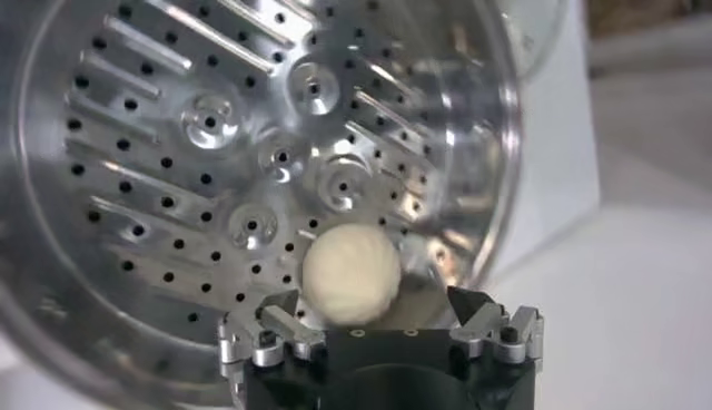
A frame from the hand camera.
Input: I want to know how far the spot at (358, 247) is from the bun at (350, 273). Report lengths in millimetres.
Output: Close to 18 millimetres.
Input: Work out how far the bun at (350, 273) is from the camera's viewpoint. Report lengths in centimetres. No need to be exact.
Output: The bun at (350, 273) sits about 25 centimetres away.
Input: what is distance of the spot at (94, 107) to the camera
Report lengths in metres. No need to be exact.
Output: It's about 0.20 metres away.
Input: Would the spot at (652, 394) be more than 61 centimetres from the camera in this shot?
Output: no
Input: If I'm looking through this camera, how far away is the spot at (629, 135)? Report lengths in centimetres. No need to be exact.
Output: Somewhere near 87 centimetres.
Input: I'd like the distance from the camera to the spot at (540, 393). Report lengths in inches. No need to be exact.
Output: I'd estimate 16 inches.
